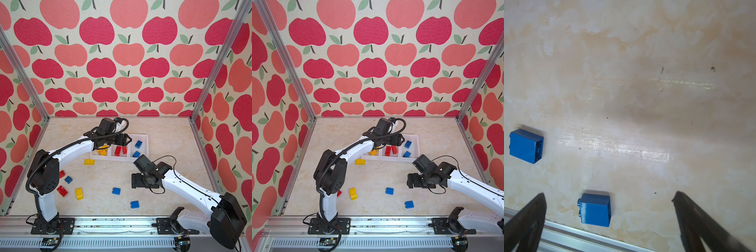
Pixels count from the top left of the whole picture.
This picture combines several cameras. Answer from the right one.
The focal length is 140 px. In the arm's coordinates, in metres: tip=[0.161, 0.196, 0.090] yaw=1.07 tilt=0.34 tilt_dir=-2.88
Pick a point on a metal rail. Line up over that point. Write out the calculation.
Metal rail: at (559, 231)
Going straight down, the gripper lands at: (624, 149)
Error right in the image: about -0.103 m
Error up in the image: about -0.141 m
Image right, in the arm's axes = (cos(yaw), sin(yaw)) = (cos(1.07), sin(1.07)) = (0.480, 0.877)
Image up, in the arm's axes = (-sin(yaw), cos(yaw)) = (-0.877, 0.480)
Move = error right * image right + error up * image up = -0.103 * (0.480, 0.877) + (-0.141) * (-0.877, 0.480) = (0.074, -0.158) m
New position = tip + move = (0.161, 0.196) + (0.074, -0.158) = (0.235, 0.038) m
Distance to move = sqrt(0.074^2 + (-0.158)^2) = 0.174 m
Lined up before the move (within 0.02 m)? 0.174 >= 0.02, so no
